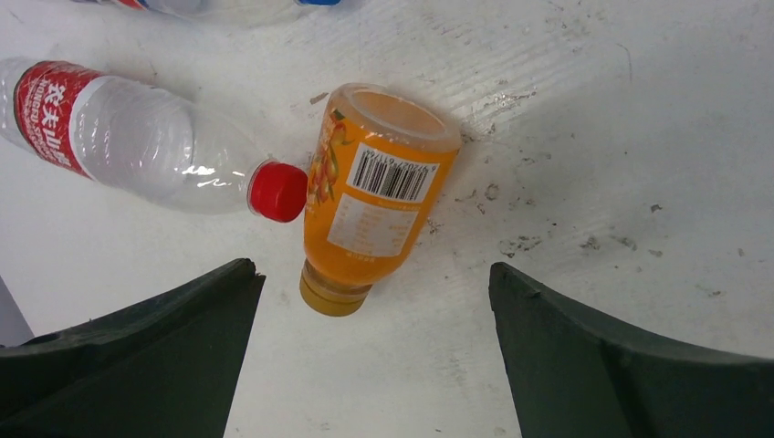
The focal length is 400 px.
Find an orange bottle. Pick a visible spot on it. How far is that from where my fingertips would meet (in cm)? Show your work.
Where the fingertips would meet: at (371, 268), depth ≈ 14.9 cm
Orange bottle: at (388, 148), depth ≈ 15.3 cm
Ahead = object depth - fingertip depth = 15.3 - 14.9 = 0.4 cm
Right of the fingertips ≈ 0.6 cm
Down from the fingertips ≈ -4.6 cm
Distance = √(ahead² + right² + down²) = √(0.4² + 0.6² + (-4.6)²) = 4.7 cm
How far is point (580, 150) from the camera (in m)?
0.19
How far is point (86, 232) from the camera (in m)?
0.33
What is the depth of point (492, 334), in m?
0.23
